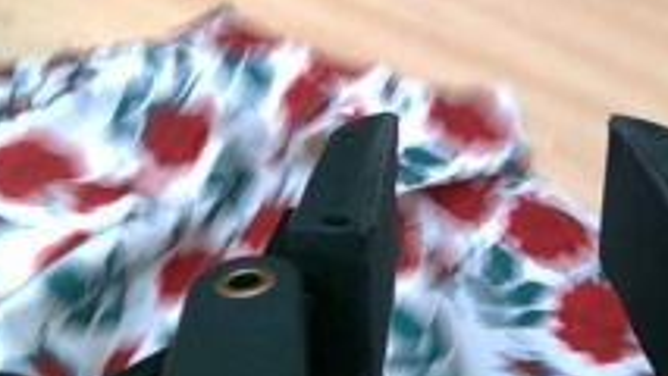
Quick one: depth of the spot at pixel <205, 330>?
65 millimeters
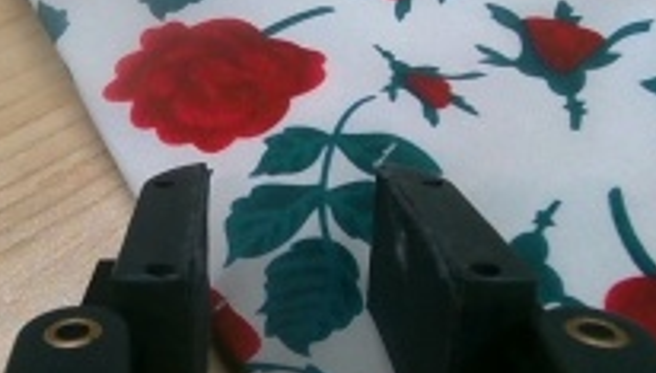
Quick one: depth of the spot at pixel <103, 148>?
127 millimeters
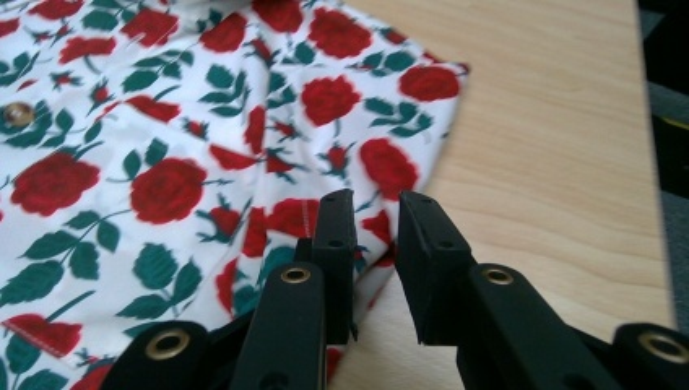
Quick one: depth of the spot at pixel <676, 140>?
1095 millimeters
